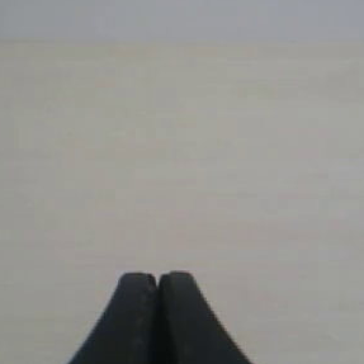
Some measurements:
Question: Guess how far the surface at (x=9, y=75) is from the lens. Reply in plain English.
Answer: The surface at (x=9, y=75) has a depth from the camera of 0.61 metres.

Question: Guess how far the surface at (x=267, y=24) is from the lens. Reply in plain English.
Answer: The surface at (x=267, y=24) has a depth from the camera of 0.70 metres.

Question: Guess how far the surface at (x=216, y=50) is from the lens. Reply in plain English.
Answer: The surface at (x=216, y=50) has a depth from the camera of 0.69 metres.

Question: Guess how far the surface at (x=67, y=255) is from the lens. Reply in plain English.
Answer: The surface at (x=67, y=255) has a depth from the camera of 0.40 metres.

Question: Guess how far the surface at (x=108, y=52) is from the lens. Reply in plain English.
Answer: The surface at (x=108, y=52) has a depth from the camera of 0.67 metres.

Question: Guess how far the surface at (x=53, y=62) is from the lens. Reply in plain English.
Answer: The surface at (x=53, y=62) has a depth from the camera of 0.64 metres.

